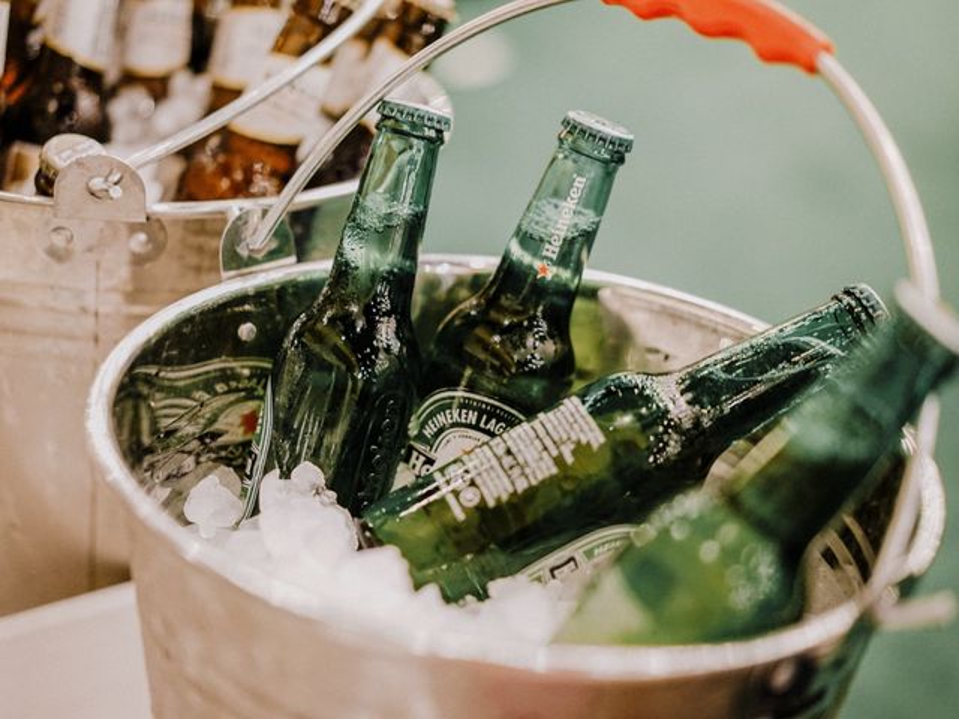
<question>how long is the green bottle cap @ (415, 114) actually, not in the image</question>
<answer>3.0 centimeters.</answer>
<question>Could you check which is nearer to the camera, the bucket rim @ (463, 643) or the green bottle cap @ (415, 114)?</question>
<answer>The bucket rim.</answer>
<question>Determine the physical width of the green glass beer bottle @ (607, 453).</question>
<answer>5.4 centimeters.</answer>
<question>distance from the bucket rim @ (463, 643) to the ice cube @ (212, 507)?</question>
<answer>18.9 centimeters.</answer>
